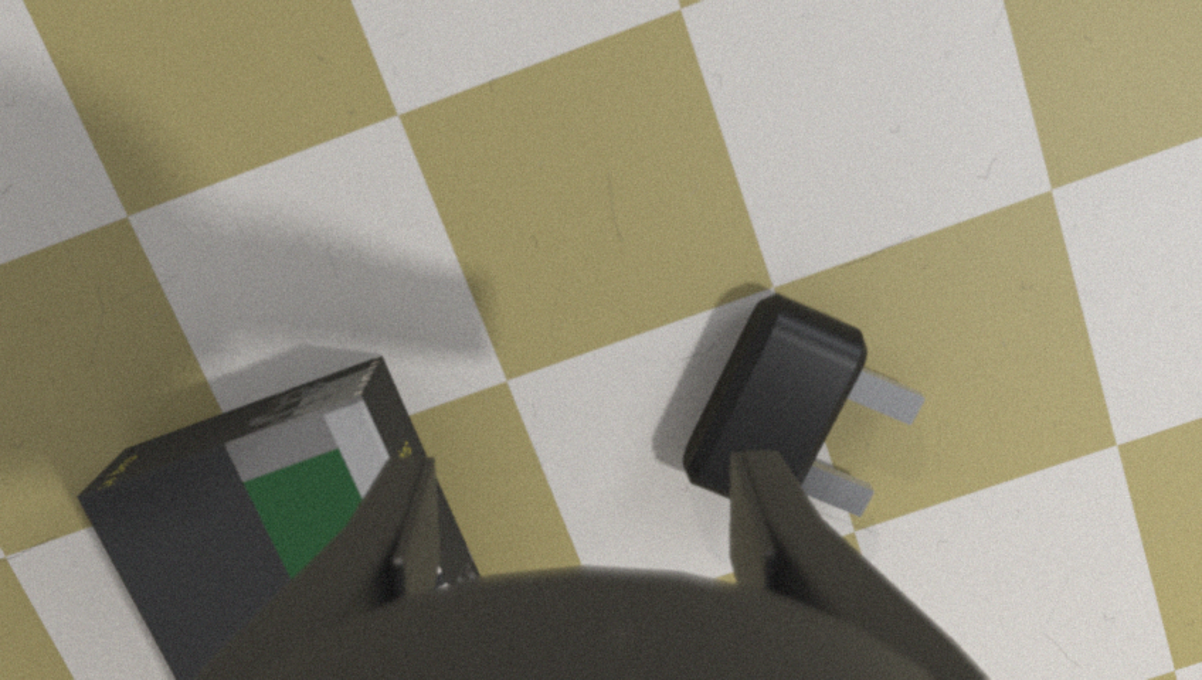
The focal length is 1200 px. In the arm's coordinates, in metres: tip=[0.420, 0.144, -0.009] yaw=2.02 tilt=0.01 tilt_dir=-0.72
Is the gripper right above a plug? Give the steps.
Plug: pixel (791, 401)
Going straight down, the gripper lands at: (585, 346)
Offset right in the image ≈ 0.040 m
Offset up in the image ≈ -0.007 m
Image right, in the arm's axes = (cos(yaw), sin(yaw)) = (cos(2.02), sin(2.02)) = (-0.434, 0.901)
Image up, in the arm's axes = (-sin(yaw), cos(yaw)) = (-0.901, -0.434)
Move = offset right · image right + offset up · image up = 0.040 · (-0.434, 0.901) + (-0.007) · (-0.901, -0.434) = (-0.011, 0.039) m
Goal = tip + move = (0.420, 0.144) + (-0.011, 0.039) = (0.409, 0.183) m
Distance to move = √((-0.011)² + 0.039²) = 0.041 m
Lined up (within 0.02 m)? 0.041 ≥ 0.02, so no
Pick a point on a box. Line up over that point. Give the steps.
Box: pixel (251, 505)
Going straight down, the gripper lands at: (585, 346)
Offset right in the image ≈ -0.064 m
Offset up in the image ≈ -0.022 m
Image right, in the arm's axes = (cos(yaw), sin(yaw)) = (cos(2.02), sin(2.02)) = (-0.434, 0.901)
Image up, in the arm's axes = (-sin(yaw), cos(yaw)) = (-0.901, -0.434)
Move = offset right · image right + offset up · image up = -0.064 · (-0.434, 0.901) + (-0.022) · (-0.901, -0.434) = (0.048, -0.048) m
Goal = tip + move = (0.420, 0.144) + (0.048, -0.048) = (0.468, 0.096) m
Distance to move = √(0.048² + (-0.048)²) = 0.068 m
Lined up before the move (within 0.02 m)? 0.068 ≥ 0.02, so no
